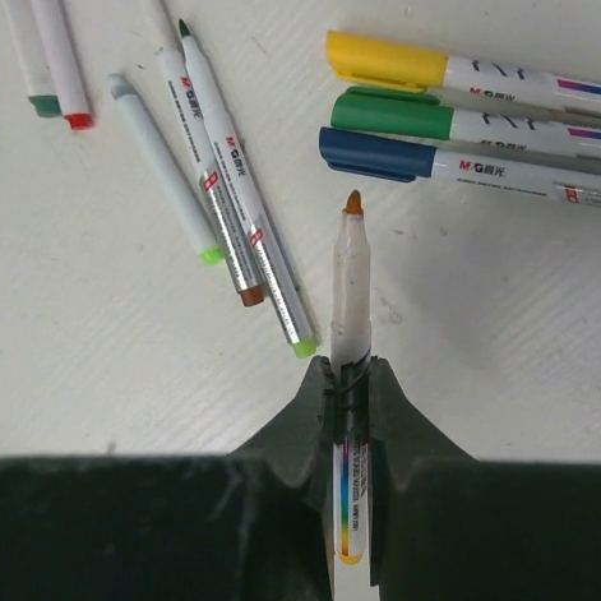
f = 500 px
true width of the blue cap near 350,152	0.6 inches
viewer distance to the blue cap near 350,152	6.9 inches
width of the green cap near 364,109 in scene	0.6 inches
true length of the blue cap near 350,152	1.6 inches
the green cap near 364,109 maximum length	1.6 inches
